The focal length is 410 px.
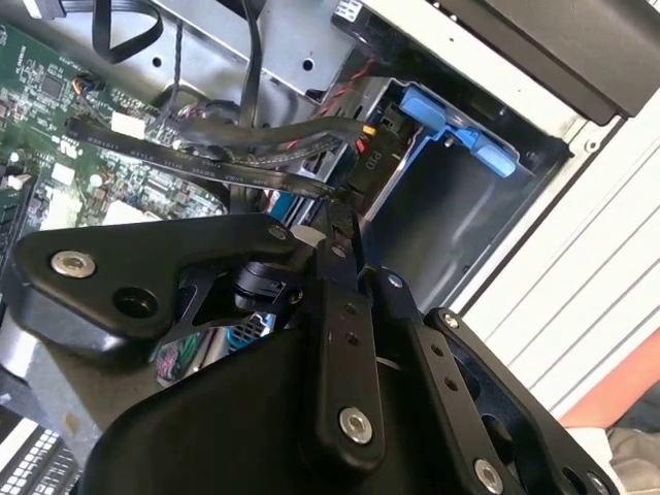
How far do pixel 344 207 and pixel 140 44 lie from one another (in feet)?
0.548

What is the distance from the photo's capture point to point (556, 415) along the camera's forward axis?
419 mm

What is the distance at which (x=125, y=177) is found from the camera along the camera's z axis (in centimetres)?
28.5

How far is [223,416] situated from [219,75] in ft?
0.844

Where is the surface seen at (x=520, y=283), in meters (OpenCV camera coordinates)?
(0.167, 0.032, 0.355)

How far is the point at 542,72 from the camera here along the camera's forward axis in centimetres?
12.8

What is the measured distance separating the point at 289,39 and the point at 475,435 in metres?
0.176

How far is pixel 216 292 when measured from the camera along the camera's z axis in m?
0.103

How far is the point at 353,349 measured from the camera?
8.1 centimetres

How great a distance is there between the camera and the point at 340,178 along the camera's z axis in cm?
15.5

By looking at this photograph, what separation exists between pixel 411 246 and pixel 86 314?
0.186 meters

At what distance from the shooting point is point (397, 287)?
0.399 ft

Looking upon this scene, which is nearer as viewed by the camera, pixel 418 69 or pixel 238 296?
pixel 238 296

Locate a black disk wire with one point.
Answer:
(215, 168)

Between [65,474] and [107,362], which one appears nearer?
[107,362]

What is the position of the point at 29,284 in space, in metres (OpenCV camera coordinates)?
(-0.046, 0.006, 0.062)

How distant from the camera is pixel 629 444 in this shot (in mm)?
603

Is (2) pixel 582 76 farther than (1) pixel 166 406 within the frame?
Yes
